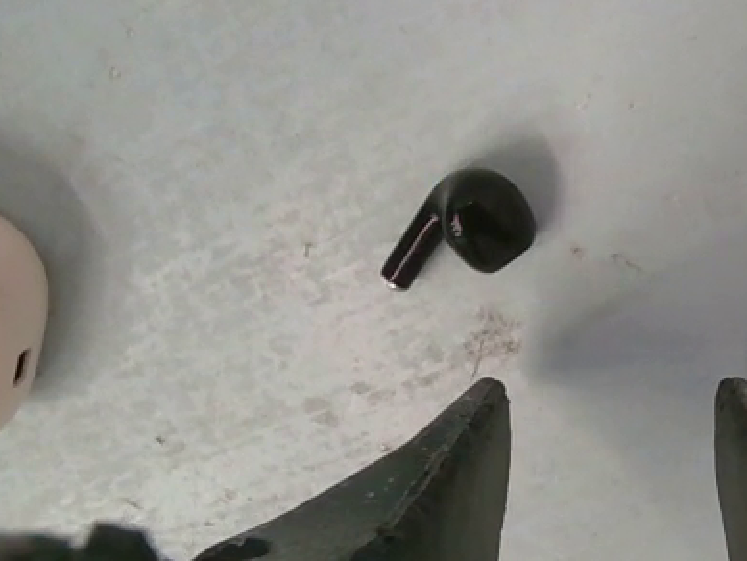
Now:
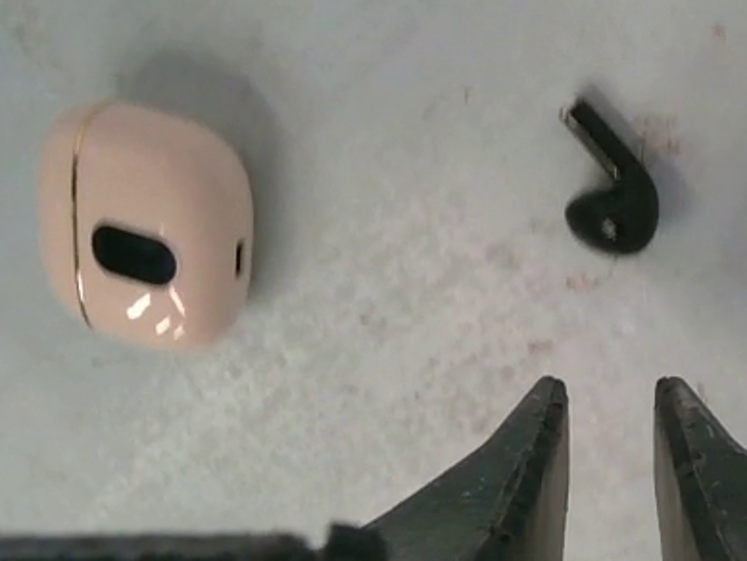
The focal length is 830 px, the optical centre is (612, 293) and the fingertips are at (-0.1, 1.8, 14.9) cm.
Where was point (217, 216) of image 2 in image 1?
[1, 324]
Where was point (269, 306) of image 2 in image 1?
[53, 404]
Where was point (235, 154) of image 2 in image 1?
[32, 247]
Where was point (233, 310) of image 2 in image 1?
[7, 410]
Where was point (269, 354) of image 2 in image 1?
[45, 452]
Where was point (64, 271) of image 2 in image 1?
out of view
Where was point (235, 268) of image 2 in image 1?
[15, 374]
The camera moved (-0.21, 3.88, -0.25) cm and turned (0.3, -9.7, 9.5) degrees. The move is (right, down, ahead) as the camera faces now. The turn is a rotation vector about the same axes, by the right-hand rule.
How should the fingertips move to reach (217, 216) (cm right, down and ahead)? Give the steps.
Match in image 1: (1, 324)
Lens distortion: small
Corrected for the turn = (1, 324) rotated by (-0.3, 9.7, -9.5) degrees = (207, 405)
Parallax in y = 405 − 216 = 189 px
Pixels from centre = 405 − 293 = 112 px
Depth = (focal length × move down − pixels from centre × move ahead) / parallax = (830 × 3.88 − 112 × (-0.25)) / 189 = (3220.4 − (-28)) / 189 = 3248.4 / 189 = 17.2 cm
Right of the camera = (x − centre x) × depth / focal length = (217 − 612) × 17.2 / 830 = -8.2 cm
Down from the camera = (y − centre y) × depth / focal length = (216 − 293) × 17.2 / 830 = -1.6 cm
Offset = (right, down, depth) − fingertips = (-8.2, -1.6, 17.2) − (-0.1, 1.8, 14.9) = (-8.1, -3.4, 2.3) cm
Between the fingers? no
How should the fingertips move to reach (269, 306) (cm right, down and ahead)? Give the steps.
Match in image 1: (53, 404)
Lens distortion: small
Corrected for the turn = (53, 404) rotated by (-0.3, 9.7, -9.5) degrees = (260, 470)
Parallax in y = 470 − 306 = 164 px
Pixels from centre = 470 − 293 = 177 px
Depth = (focal length × move down − pixels from centre × move ahead) / parallax = (830 × 3.88 − 177 × (-0.25)) / 164 = (3220.4 − (-44.25)) / 164 = 3264.65 / 164 = 19.9 cm
Right of the camera = (x − centre x) × depth / focal length = (269 − 612) × 19.9 / 830 = -8.2 cm
Down from the camera = (y − centre y) × depth / focal length = (306 − 293) × 19.9 / 830 = 0.3 cm
Offset = (right, down, depth) − fingertips = (-8.2, 0.3, 19.9) − (-0.1, 1.8, 14.9) = (-8.1, -1.5, 5.0) cm
Between the fingers? no
